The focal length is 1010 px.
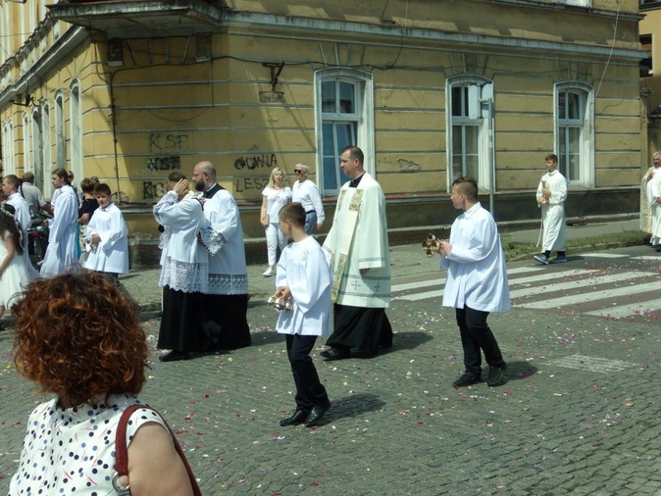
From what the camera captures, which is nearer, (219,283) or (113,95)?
(219,283)

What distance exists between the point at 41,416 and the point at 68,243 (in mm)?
10663

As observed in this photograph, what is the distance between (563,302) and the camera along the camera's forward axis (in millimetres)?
12370

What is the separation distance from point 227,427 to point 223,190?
3410 mm

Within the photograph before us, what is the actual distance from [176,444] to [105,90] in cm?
1647

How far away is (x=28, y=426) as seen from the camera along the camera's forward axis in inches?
108

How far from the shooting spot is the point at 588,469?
5855mm

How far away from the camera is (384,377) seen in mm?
8397

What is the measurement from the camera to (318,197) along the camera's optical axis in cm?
1611

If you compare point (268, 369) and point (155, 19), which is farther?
point (155, 19)

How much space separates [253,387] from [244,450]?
6.07 ft

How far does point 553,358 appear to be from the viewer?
901 centimetres

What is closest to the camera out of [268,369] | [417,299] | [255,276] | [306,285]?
[306,285]

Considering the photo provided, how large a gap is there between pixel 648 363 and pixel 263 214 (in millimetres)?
8873

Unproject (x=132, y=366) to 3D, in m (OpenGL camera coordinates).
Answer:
(-0.50, -0.30, -2.57)

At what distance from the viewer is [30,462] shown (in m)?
2.67

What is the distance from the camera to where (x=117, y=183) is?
60.1 feet

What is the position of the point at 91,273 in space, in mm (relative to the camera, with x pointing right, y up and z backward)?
(-626, -68, -2657)

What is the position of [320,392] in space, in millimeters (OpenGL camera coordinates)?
(-71, -996, -6975)

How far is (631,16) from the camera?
81.7 feet

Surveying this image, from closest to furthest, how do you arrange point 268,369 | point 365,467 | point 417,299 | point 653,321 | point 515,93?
1. point 365,467
2. point 268,369
3. point 653,321
4. point 417,299
5. point 515,93

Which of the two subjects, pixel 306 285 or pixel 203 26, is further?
pixel 203 26

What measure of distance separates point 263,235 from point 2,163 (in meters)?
20.8
